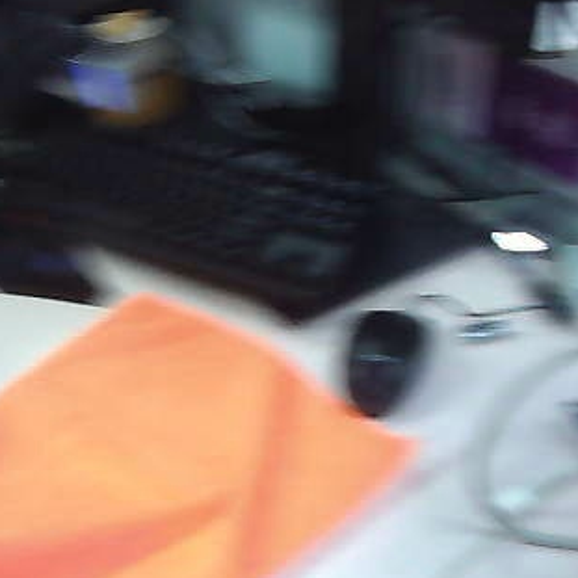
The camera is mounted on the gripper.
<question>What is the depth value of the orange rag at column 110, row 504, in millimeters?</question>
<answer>about 564 millimeters</answer>
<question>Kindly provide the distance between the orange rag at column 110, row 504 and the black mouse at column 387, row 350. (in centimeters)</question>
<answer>about 22.2 centimeters</answer>
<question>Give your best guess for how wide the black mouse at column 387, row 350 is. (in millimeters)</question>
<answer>about 52 millimeters</answer>
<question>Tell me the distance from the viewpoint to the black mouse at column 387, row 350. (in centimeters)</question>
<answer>about 60.6 centimeters</answer>
